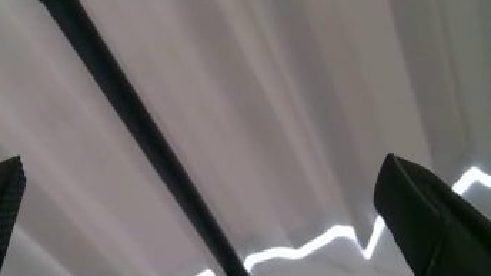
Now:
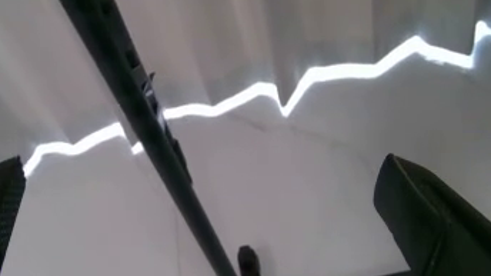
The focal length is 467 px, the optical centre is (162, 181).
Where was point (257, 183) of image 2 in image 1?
out of view
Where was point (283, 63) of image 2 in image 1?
[356, 209]
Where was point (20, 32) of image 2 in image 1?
[124, 213]
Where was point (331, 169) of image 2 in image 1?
out of view
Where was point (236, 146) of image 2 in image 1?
out of view
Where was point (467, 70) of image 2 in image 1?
out of view
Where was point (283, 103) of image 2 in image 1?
[363, 246]
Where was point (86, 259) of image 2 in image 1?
out of view
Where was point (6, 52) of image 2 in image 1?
[112, 228]
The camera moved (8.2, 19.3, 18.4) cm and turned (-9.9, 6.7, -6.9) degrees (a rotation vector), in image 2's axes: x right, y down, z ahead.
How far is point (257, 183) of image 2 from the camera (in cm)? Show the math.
In image 1: out of view, so can't triangulate
Depth by eye ≈ 105.3 cm
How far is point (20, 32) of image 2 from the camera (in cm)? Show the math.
In image 1: (124, 213)
Lens distortion: small
Corrected for the turn = (124, 213) rotated by (9.9, -6.7, 6.9) degrees = (69, 124)
Disparity in y = 124 − 32 = 92 px
Pixels from centre = 124 − 181 = -57 px
Depth = (focal length × move down − pixels from centre × move ahead) / disparity = (467 × 19.3 − (-57) × 18.4) / 92 = (9013.1 − (-1048.8)) / 92 = 10061.9 / 92 = 109.4 cm
